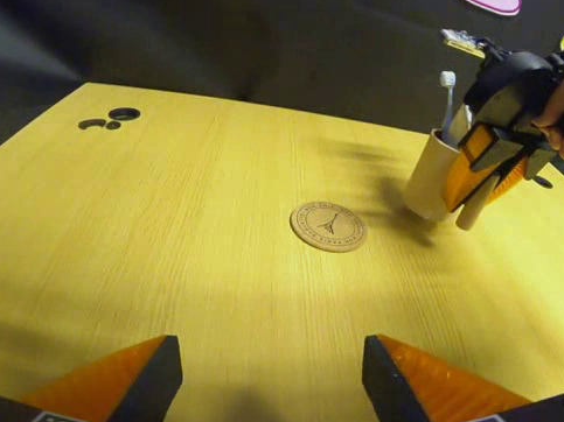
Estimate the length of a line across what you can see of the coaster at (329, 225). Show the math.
Physical size ≈ 8.8 cm
Opposite edges: (293, 212), (364, 242)
Size in the image = √((364 − 293)² + (242 − 212)²) = 77 px
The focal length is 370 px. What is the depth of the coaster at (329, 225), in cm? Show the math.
Distance from the camera = focal length × physical size / size in the image = 370 × 8.8 / 77 = 42.3 cm
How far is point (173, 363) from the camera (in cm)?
14.1
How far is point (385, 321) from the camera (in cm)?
30.4
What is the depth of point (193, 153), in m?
0.50
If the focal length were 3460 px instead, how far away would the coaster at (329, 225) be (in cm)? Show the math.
Distance from the camera = focal length × physical size / size in the image = 3460 × 8.8 / 77 = 395.4 cm
